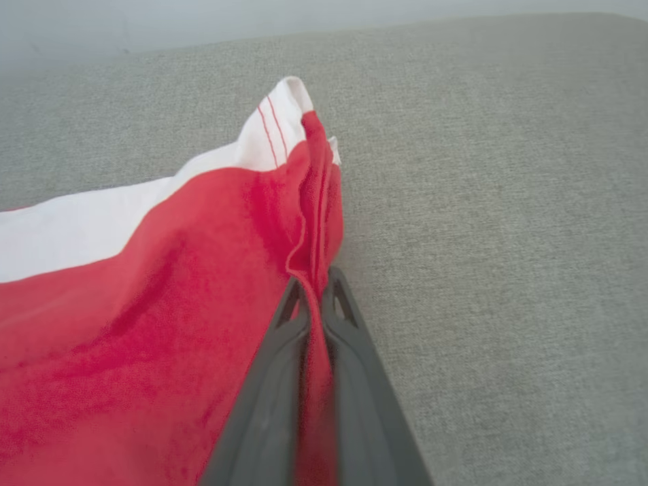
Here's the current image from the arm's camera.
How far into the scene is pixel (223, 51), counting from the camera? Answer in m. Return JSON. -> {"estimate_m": 0.228}
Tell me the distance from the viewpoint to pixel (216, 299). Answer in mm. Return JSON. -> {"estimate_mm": 134}
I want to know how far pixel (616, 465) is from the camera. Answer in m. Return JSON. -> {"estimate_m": 0.115}
